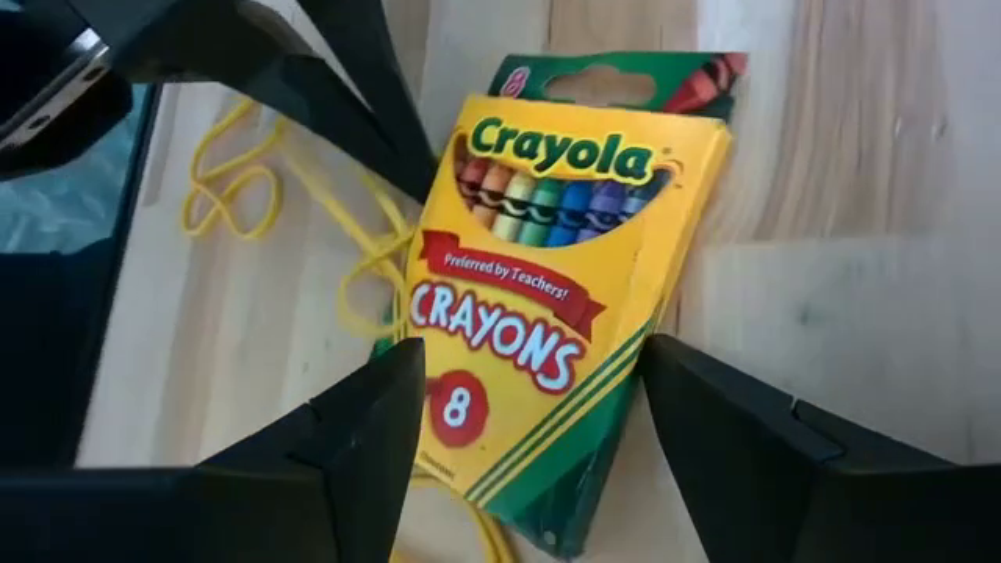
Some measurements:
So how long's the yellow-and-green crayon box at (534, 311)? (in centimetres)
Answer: 8.9 cm
